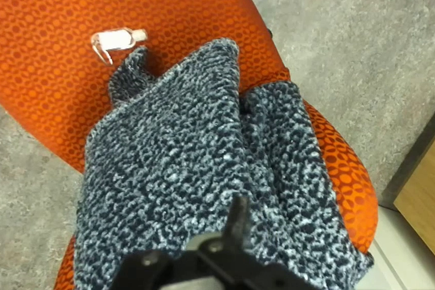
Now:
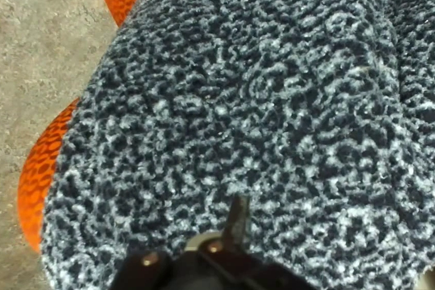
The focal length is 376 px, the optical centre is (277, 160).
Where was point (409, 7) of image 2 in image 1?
[279, 126]
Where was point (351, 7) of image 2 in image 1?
[231, 183]
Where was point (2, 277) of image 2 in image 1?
out of view
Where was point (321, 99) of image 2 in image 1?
hidden
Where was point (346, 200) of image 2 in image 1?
out of view
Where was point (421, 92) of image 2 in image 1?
[298, 211]
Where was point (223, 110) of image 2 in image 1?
hidden
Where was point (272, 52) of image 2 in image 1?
[193, 228]
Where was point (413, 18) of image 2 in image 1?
[283, 138]
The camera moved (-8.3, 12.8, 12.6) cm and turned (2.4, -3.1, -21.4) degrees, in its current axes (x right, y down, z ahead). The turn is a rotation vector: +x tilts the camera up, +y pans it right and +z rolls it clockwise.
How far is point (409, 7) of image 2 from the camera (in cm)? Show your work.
Match in image 1: (279, 126)
Lens distortion: small
Without the rotation = (279, 126) rotated by (-2.4, 3.1, 21.4) degrees = (308, 148)
Parallax in y = 148 - 7 = 141 px
Pixels from centre = 148 - 160 = -12 px
Depth = (focal length * move down - pixels from centre * move ahead) / parallax = (376 * 12.8 - (-12) * 12.6) / 141 = (4812.8 - (-151.2)) / 141 = 4964 / 141 = 35.2 cm
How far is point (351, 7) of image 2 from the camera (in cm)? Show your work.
Match in image 1: (231, 183)
Lens distortion: small
Without the rotation = (231, 183) rotated by (-2.4, 3.1, 21.4) degrees = (243, 184)
Parallax in y = 184 - 7 = 177 px
Pixels from centre = 184 - 160 = 24 px
Depth = (focal length * move down - pixels from centre * move ahead) / parallax = (376 * 12.8 - 24 * 12.6) / 177 = (4812.8 - 302.4) / 177 = 4510.4 / 177 = 25.5 cm
